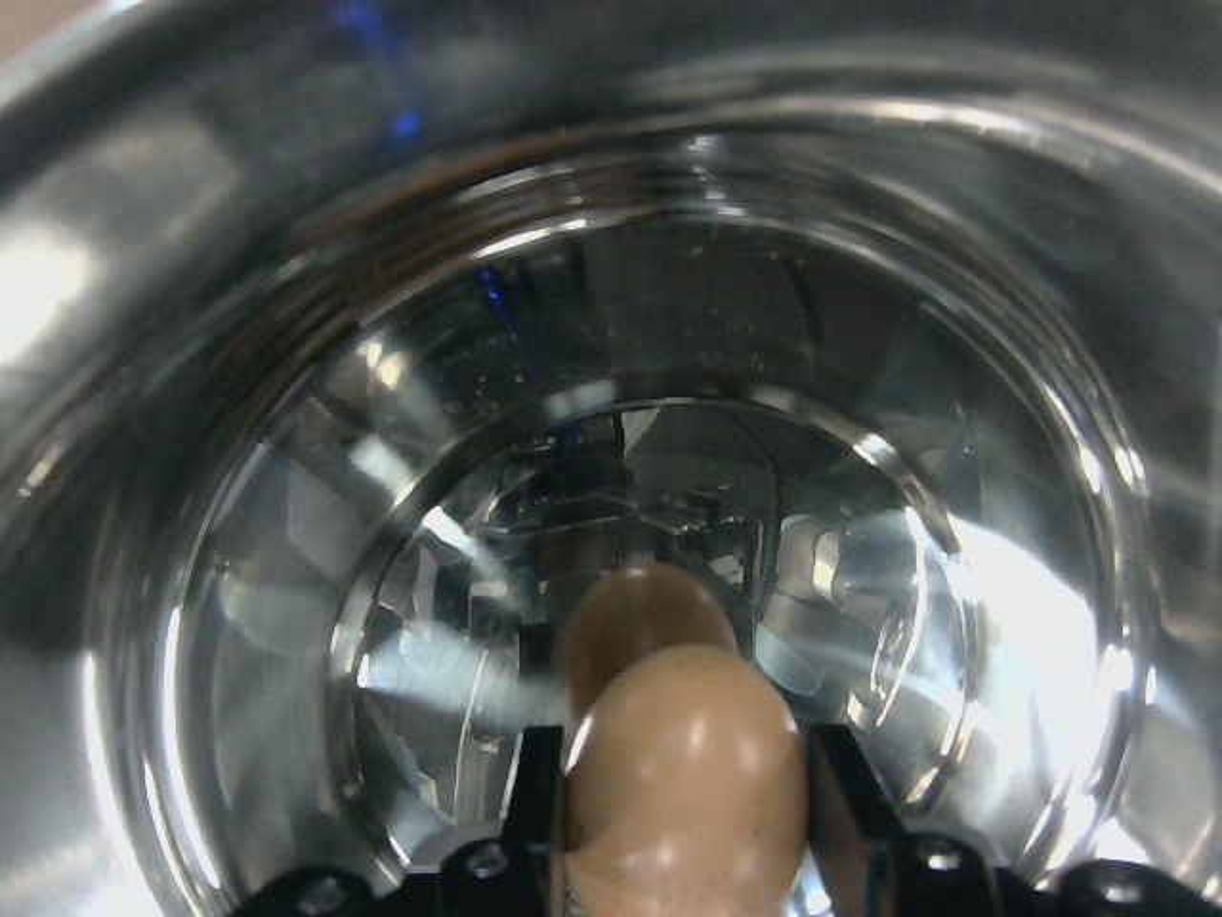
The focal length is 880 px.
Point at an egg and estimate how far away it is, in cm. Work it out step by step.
Pixel: (684, 788)
Edges: (568, 780), (804, 780)
Size in the image = 804 - 568 = 236 px
Actual size ≈ 3.8 cm
Distance = focal length * actual size / size in the image = 880 * 3.8 / 236 = 14.2 cm
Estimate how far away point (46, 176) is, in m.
0.080
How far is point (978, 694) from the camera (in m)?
0.194
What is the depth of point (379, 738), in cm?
17.5
